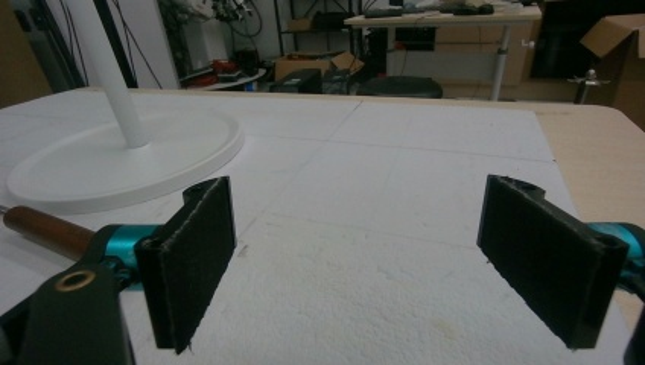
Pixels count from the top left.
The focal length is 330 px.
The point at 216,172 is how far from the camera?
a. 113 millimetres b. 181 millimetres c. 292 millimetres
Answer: c
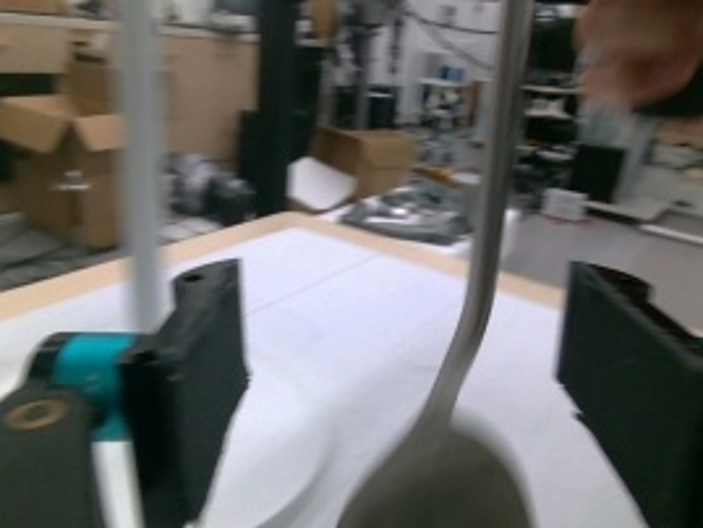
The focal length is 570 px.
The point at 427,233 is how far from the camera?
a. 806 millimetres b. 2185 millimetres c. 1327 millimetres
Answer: b
